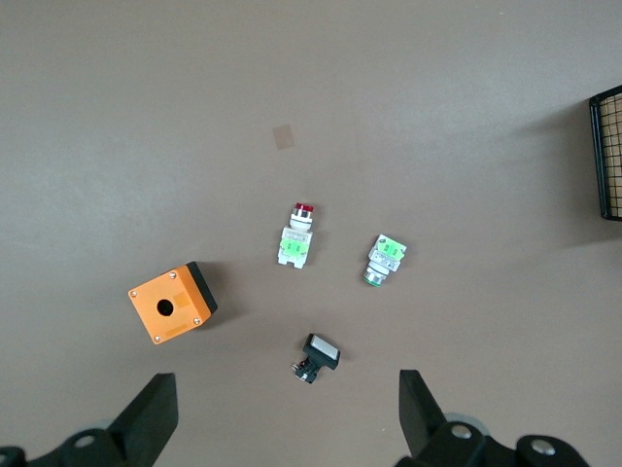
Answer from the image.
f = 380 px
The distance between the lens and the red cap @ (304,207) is 48.3 cm.
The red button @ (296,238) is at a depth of 48.3 cm.
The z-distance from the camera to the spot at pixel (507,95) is 47.3 cm.
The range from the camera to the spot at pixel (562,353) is 50.9 cm.
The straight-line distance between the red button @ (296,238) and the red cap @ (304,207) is 4.1 cm.
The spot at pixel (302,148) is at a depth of 49.5 cm.
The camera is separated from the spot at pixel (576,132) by 47.4 cm.
